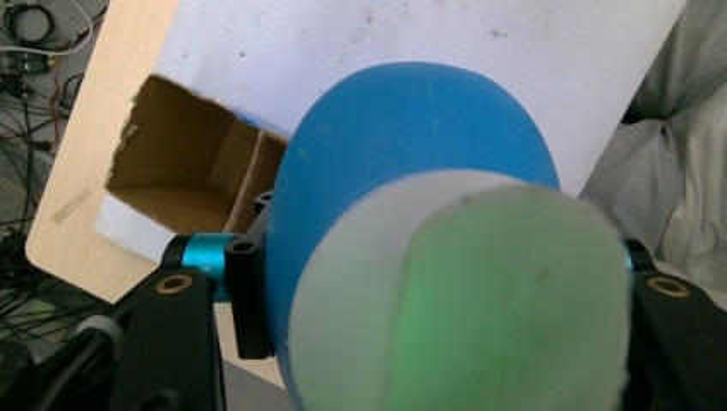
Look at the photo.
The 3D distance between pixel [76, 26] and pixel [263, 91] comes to 110.6 cm.
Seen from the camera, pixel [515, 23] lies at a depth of 39.9 cm.
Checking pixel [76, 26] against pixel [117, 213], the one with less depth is pixel [117, 213].
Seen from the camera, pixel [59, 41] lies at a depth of 112.8 cm.
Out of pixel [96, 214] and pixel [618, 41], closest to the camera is pixel [618, 41].
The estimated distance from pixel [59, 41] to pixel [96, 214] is 101.4 cm.
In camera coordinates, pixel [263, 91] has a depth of 42.7 cm.
